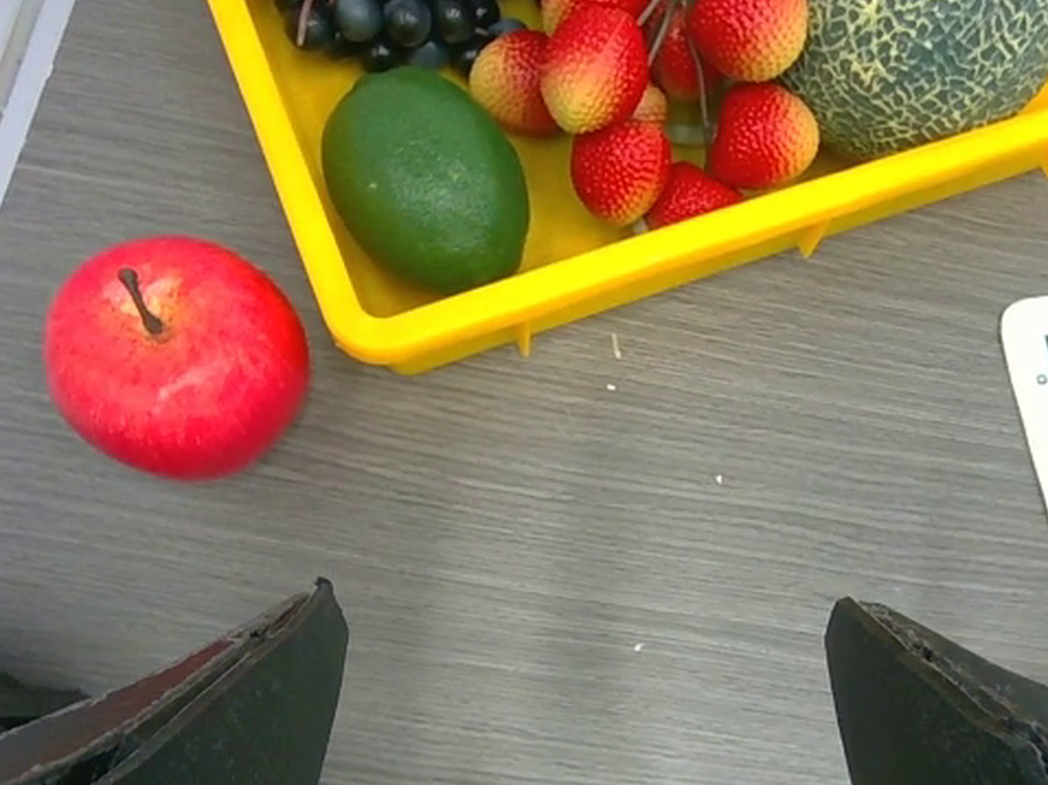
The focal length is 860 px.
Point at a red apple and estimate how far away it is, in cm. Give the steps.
Pixel: (176, 354)
Edge pixels: (176, 237), (176, 476)
Span in the image = 476 - 237 = 239 px
Real span ≈ 7.4 cm
Depth = focal length · real span / span in the image = 860 · 7.4 / 239 = 26.6 cm
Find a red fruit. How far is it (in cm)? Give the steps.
Pixel: (746, 25)
Edge pixels: (687, 30), (805, 30)
Span in the image = 805 - 687 = 118 px
Real span ≈ 3.9 cm
Depth = focal length · real span / span in the image = 860 · 3.9 / 118 = 28.4 cm
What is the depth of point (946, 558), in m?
0.340
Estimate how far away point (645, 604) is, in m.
0.322
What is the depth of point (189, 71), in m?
0.348
